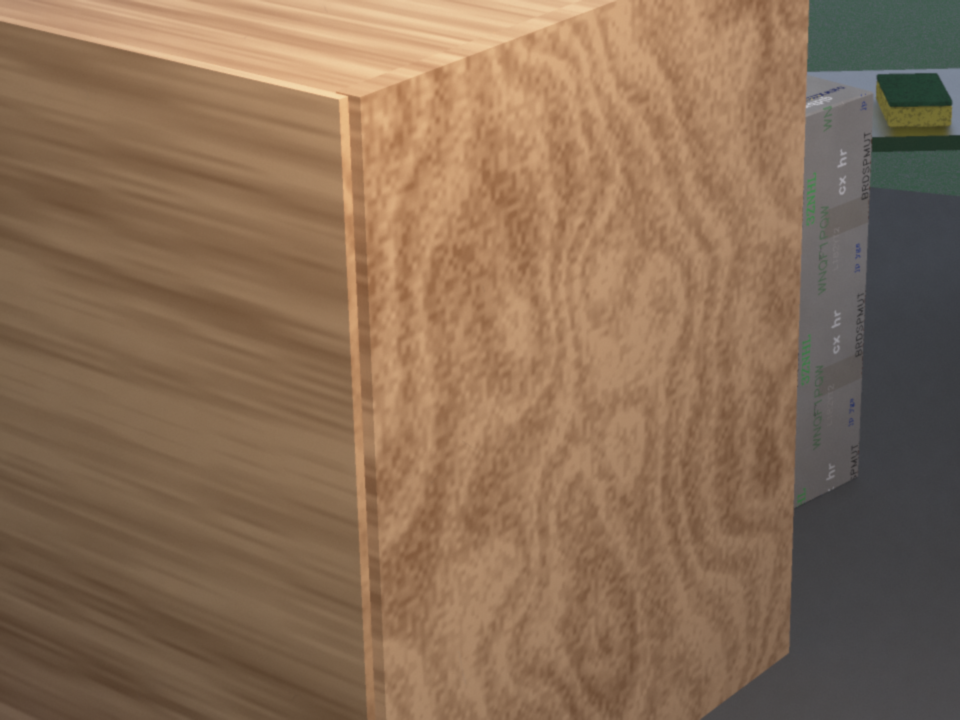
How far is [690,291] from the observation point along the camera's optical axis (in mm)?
817

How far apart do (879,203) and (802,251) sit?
0.388m

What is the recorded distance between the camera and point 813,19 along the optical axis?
3.921 m

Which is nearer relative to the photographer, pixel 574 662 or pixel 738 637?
pixel 574 662

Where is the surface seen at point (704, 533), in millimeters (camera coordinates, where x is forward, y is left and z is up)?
(861, -76, -59)

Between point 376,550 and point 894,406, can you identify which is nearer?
point 376,550

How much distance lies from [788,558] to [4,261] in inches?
12.06

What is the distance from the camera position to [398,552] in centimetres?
72.6

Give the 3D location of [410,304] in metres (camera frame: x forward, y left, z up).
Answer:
(0.703, 0.019, 0.015)

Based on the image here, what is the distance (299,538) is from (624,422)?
0.125 metres

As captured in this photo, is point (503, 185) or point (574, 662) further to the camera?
point (574, 662)

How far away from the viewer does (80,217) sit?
0.748 metres

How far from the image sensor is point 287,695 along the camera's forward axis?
2.494 ft

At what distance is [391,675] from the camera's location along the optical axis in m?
0.737

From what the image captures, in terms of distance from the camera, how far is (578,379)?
77.8cm

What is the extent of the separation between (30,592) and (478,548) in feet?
0.534

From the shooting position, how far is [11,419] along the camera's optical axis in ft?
2.633

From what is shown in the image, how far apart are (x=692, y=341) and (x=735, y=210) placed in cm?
4.5

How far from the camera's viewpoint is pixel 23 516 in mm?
816

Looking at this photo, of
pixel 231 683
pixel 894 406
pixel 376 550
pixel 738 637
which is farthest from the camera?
pixel 894 406

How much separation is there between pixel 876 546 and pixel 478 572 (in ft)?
0.954

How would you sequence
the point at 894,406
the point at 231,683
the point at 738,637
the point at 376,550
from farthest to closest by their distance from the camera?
the point at 894,406 → the point at 738,637 → the point at 231,683 → the point at 376,550

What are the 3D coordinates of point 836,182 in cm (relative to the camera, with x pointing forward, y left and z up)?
(99.3, -13.9, 6.9)
